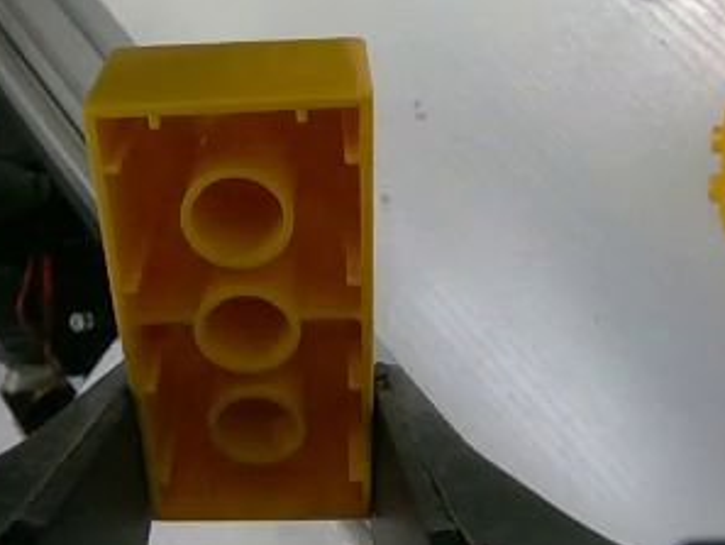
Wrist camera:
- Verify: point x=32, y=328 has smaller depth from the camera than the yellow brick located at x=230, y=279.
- no
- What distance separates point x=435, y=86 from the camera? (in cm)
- ~40.6cm
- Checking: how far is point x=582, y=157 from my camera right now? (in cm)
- ~37.2cm
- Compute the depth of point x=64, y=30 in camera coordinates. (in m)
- ~0.540m
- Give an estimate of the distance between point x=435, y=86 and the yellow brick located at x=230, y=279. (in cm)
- ~30.5cm
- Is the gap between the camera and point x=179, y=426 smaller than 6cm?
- no
